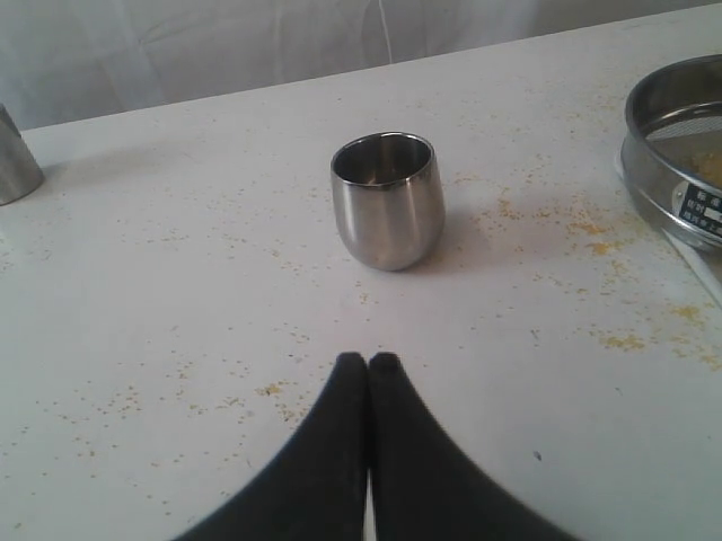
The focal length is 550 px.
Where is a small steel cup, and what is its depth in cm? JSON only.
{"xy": [407, 205], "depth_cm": 33.4}
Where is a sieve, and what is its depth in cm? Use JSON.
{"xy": [672, 141], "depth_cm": 43.6}
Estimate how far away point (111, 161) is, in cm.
58.8
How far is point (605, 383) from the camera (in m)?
0.281
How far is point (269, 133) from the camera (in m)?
0.578
